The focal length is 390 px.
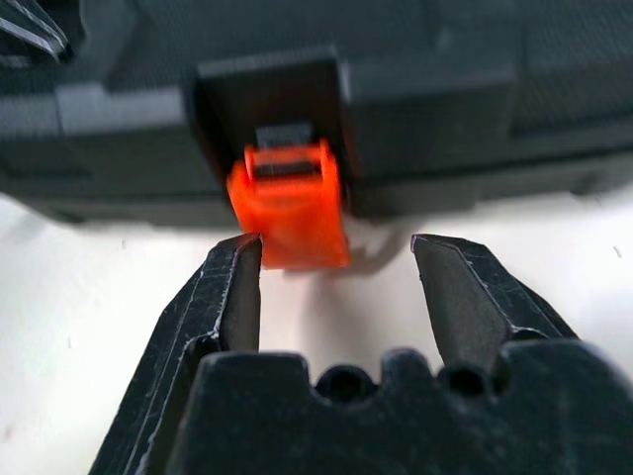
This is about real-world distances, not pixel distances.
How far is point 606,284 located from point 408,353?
3.65 inches

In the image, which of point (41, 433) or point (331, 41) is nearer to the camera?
point (331, 41)

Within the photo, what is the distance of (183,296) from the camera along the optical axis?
71mm

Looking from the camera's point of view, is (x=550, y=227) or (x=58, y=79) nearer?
(x=58, y=79)

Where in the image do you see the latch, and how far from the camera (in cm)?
[293, 213], 10.6 cm

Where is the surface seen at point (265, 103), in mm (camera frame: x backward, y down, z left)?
(-95, -32, 12)

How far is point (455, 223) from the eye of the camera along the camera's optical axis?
5.36 inches

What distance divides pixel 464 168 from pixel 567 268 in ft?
0.173

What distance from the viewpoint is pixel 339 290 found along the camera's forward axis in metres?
0.132

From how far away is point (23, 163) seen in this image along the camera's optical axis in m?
0.112

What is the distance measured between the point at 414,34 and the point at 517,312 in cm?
6.3

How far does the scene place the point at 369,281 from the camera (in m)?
0.132

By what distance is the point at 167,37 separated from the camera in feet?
0.337

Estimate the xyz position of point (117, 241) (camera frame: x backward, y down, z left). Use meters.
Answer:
(-0.145, 0.002, 0.073)

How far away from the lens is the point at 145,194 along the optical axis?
119 millimetres

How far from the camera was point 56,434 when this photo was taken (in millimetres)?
112

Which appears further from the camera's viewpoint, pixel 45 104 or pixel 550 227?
pixel 550 227

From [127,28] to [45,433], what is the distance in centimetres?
11.9
